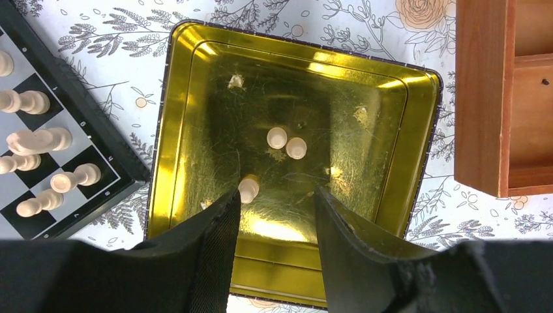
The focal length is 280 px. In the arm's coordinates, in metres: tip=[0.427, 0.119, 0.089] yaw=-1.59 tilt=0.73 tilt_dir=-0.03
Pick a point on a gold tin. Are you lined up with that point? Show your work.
Gold tin: at (195, 117)
Spot straight below the gripper: (278, 168)
Gap right in the picture ~ -0.064 m
Gap up in the picture ~ 0.042 m
Picture right, in the arm's axes = (cos(yaw), sin(yaw)) = (cos(-1.59), sin(-1.59)) = (-0.019, -1.000)
Picture up, in the arm's axes = (-sin(yaw), cos(yaw)) = (1.000, -0.019)
Move = gap right * picture right + gap up * picture up = -0.064 * (-0.019, -1.000) + 0.042 * (1.000, -0.019) = (0.043, 0.063) m
Goal = tip + move = (0.427, 0.119) + (0.043, 0.063) = (0.470, 0.182) m
Distance to move = sqrt(0.043**2 + 0.063**2) = 0.076 m
Lined up (within 0.02 m)? 0.076 >= 0.02, so no
